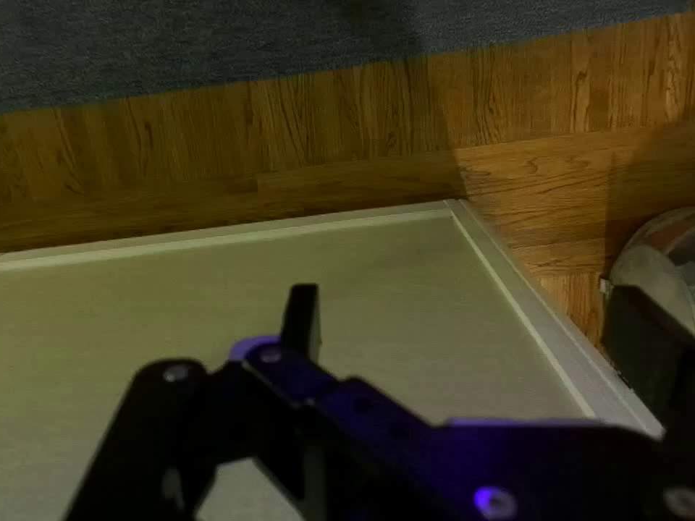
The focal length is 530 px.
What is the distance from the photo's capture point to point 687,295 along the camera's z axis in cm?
120.2

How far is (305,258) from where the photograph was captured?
1231 millimetres

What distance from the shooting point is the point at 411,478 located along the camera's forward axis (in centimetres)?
7.3

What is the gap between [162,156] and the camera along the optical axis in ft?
4.933

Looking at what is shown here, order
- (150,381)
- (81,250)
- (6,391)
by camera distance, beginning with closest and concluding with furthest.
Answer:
(150,381) < (6,391) < (81,250)

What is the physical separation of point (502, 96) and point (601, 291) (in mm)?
680

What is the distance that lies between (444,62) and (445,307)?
0.798m

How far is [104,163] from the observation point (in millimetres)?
1512

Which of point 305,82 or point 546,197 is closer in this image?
point 305,82

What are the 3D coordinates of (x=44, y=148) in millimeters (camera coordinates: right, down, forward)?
(-837, -310, 1500)

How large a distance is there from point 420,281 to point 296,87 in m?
0.714

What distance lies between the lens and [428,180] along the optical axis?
151.5 cm

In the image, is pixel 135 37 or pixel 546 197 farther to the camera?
pixel 546 197

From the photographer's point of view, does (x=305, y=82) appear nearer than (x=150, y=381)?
No

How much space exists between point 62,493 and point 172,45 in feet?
3.739

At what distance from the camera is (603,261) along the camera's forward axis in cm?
159.0

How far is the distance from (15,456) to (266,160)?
1.002 meters

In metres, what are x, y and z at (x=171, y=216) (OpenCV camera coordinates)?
(-0.511, -0.127, 1.561)

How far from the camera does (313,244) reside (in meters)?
1.315

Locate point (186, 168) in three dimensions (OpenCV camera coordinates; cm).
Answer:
(-45.3, -25.8, 151.3)

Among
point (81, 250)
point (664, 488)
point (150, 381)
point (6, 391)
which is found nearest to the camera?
point (664, 488)

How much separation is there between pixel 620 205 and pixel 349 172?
2.621ft

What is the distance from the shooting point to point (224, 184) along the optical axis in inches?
60.07
